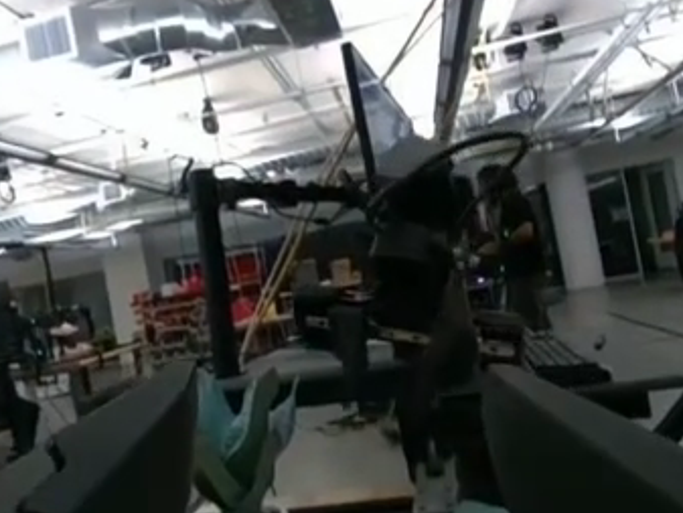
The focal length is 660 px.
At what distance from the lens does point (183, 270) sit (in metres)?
5.255

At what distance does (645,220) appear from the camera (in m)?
5.157

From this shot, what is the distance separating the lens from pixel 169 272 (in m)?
5.246

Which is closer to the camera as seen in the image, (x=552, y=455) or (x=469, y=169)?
(x=552, y=455)

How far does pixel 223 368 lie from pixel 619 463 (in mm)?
1134

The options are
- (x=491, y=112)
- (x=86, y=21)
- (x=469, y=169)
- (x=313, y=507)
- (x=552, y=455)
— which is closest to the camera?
(x=552, y=455)

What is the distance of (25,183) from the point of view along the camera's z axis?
5170 millimetres

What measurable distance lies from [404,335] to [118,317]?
197.86 inches

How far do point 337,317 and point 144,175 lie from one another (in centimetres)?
514.8

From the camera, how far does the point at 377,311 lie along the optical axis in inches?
20.47

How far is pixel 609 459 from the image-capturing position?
0.074m

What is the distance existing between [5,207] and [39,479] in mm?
5758

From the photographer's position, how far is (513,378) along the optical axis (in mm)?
100

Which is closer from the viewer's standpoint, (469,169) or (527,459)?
(527,459)

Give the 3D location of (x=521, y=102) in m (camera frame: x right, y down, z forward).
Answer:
(1.385, -1.195, 5.273)

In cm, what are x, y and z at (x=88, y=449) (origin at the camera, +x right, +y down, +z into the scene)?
(-2.8, 2.2, 7.0)

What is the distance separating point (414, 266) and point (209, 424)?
31.5 centimetres

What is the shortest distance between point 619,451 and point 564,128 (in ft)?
18.070

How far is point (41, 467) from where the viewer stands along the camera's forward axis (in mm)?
64

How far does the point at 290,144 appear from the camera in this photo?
5449mm

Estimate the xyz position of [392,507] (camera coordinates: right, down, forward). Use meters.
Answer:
(0.061, 0.309, 0.804)

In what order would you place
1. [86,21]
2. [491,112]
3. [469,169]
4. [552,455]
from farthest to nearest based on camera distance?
1. [491,112]
2. [86,21]
3. [469,169]
4. [552,455]

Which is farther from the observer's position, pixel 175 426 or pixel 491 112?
pixel 491 112
